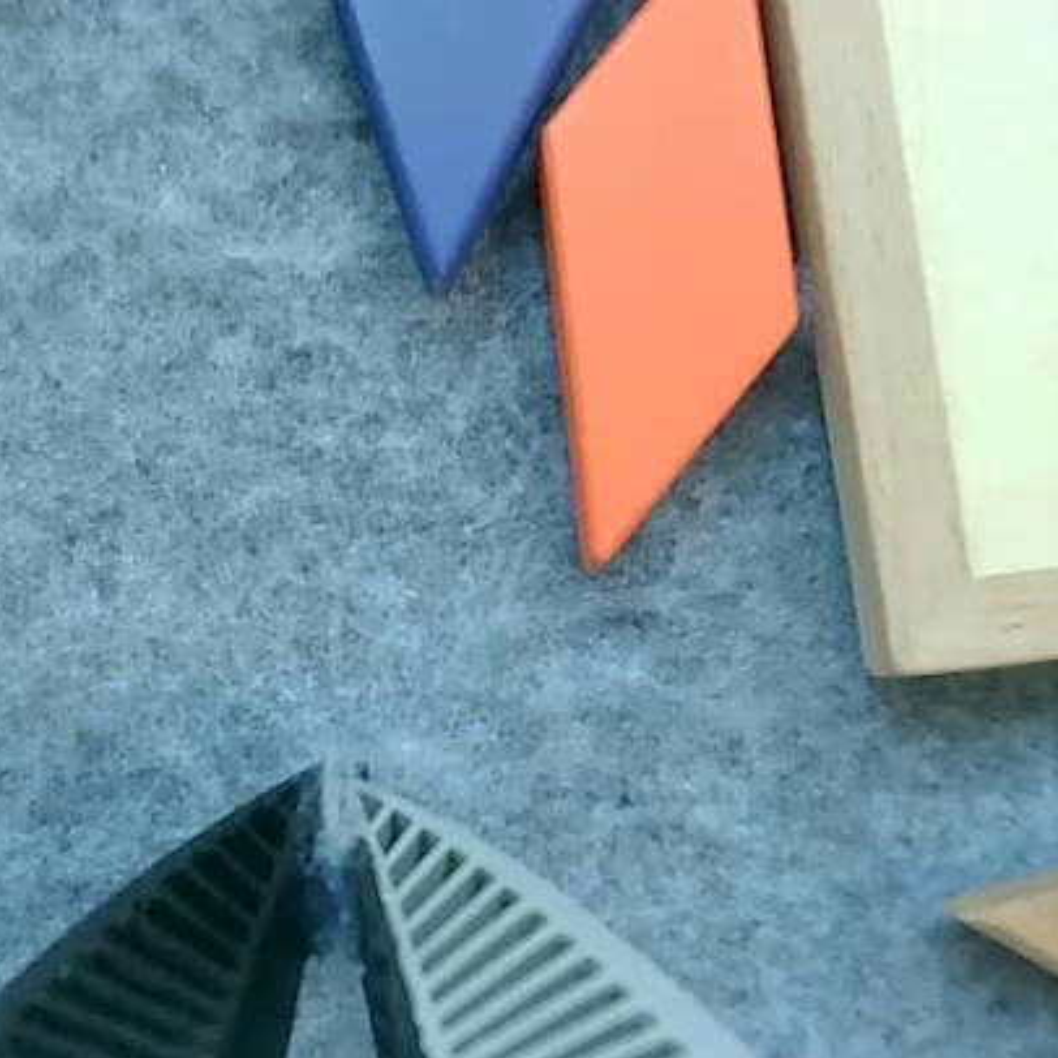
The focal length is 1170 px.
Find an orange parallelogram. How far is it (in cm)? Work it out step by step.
Position in the image: (657, 149)
Endpoints: (554, 292), (790, 266)
Size in pixels = √((790 − 554)² + (292 − 266)²) = 237 px
Real size ≈ 2.5 cm
Depth = focal length × real size ÷ size in pixels = 1170 × 2.5 ÷ 237 = 12.3 cm
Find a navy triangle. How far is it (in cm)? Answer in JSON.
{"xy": [457, 71], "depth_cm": 12.5}
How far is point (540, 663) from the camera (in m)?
0.130
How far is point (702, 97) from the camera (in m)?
0.125
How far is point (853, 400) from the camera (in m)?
0.125
